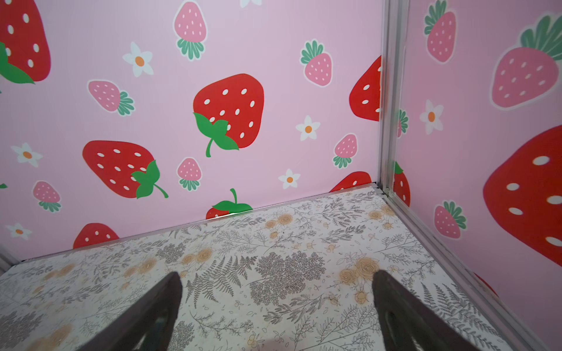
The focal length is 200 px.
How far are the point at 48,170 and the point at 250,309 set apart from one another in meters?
0.634

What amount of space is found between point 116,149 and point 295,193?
0.498m

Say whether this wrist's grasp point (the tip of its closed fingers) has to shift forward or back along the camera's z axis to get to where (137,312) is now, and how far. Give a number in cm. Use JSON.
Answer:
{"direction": "back", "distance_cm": 2.6}

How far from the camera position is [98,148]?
511 mm

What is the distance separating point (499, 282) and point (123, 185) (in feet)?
2.743

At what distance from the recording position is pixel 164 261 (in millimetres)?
488

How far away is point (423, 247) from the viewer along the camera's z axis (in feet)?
1.246

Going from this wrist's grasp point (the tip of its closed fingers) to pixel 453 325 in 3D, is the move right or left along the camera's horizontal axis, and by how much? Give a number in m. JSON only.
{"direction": "right", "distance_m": 0.248}

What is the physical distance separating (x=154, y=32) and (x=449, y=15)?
536mm

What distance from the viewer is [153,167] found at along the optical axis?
542mm

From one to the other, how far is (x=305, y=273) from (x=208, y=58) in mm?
473

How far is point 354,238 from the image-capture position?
1.415ft

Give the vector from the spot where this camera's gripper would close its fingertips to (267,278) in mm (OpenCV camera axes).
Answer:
(-20, 151, 300)

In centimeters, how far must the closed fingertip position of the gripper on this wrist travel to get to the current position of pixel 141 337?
5.3

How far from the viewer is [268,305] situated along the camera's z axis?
1.149ft

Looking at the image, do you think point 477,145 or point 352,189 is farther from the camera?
point 352,189

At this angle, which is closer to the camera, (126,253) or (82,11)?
(82,11)

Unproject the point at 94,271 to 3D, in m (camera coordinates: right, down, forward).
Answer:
(-0.477, 0.244, 0.511)

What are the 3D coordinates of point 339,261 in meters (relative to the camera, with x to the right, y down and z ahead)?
(0.123, 0.169, 0.393)

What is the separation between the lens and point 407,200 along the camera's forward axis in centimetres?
52.4

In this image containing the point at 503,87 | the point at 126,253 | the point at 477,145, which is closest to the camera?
the point at 503,87

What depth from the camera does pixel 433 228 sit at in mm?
442

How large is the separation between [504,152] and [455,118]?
88mm

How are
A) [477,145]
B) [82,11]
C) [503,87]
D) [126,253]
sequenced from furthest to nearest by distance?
[126,253]
[82,11]
[477,145]
[503,87]

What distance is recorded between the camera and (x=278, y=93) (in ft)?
1.572

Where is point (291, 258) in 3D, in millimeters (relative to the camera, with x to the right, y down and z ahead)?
(30, 176, 421)
